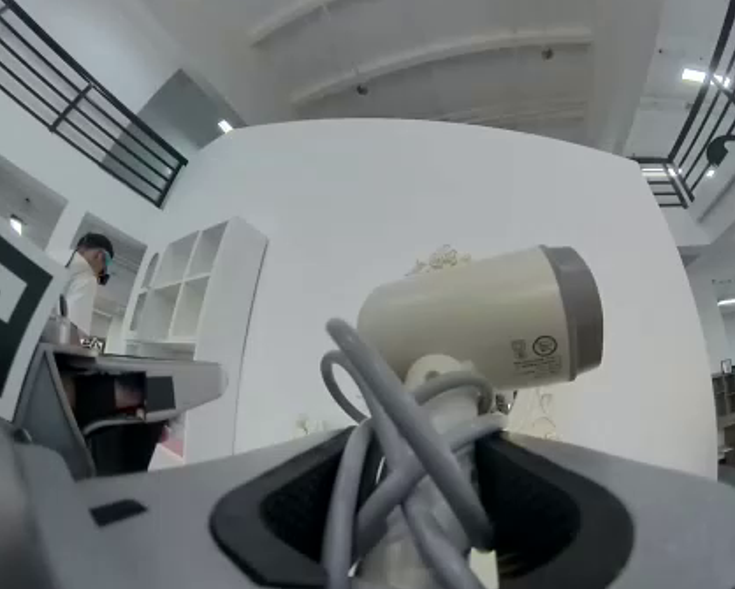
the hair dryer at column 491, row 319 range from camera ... 109 millimetres
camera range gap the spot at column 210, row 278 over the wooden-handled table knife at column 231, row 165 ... wooden-handled table knife not found
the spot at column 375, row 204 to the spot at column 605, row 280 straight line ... 988 millimetres
